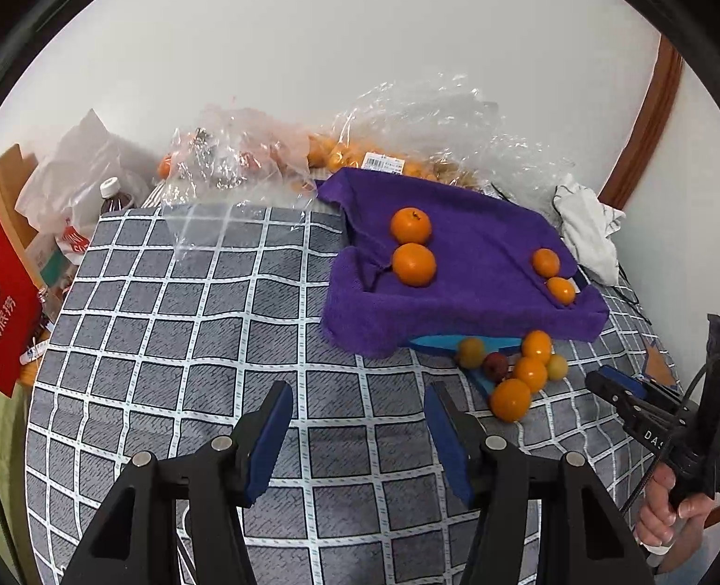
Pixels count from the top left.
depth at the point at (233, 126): 28 centimetres.
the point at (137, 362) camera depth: 16 centimetres.
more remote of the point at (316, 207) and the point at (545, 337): The point at (316, 207).
